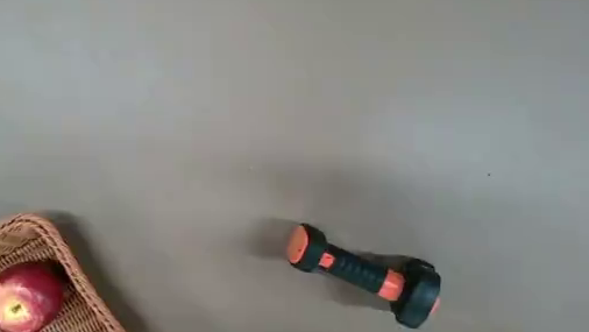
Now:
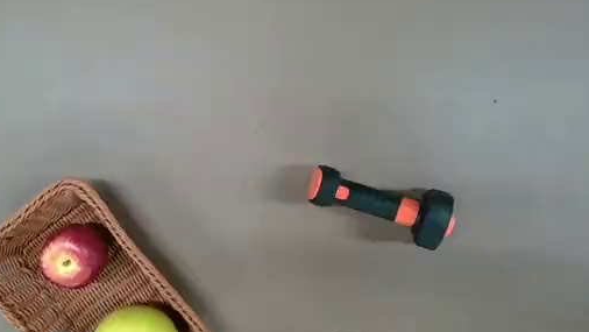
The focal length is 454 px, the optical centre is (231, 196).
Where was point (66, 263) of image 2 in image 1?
[16, 309]
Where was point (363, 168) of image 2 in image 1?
[348, 230]
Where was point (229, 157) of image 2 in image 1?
[209, 204]
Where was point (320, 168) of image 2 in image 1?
[304, 228]
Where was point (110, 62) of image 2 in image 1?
[88, 86]
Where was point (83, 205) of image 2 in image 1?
[40, 239]
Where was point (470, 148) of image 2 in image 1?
[459, 221]
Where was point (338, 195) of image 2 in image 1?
[322, 262]
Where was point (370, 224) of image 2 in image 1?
[349, 288]
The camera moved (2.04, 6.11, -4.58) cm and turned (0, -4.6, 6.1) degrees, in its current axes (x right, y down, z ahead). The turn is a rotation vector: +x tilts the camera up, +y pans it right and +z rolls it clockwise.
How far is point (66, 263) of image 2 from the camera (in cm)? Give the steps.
Same point in image 1: (16, 309)
Lens distortion: small
With the camera's turn undone = (16, 309) rotated by (0, 4.6, -6.1) degrees = (72, 325)
Parallax in y = 325 − 263 = 62 px
Pixels from centre = 325 − 196 = 129 px
Depth = (focal length × move down − pixels from centre × move ahead) / parallax = (454 × 6.11 − 129 × (-4.58)) / 62 = (2773.94 − (-590.82)) / 62 = 3364.76 / 62 = 54.3 cm
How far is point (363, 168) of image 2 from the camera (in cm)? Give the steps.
Same point in image 1: (348, 230)
Lens distortion: small
With the camera's turn undone = (348, 230) rotated by (0, 4.6, -6.1) degrees = (391, 216)
Parallax in y = 216 − 168 = 48 px
Pixels from centre = 216 − 196 = 20 px
Depth = (focal length × move down − pixels from centre × move ahead) / parallax = (454 × 6.11 − 20 × (-4.58)) / 48 = (2773.94 − (-91.6)) / 48 = 2865.54 / 48 = 59.7 cm
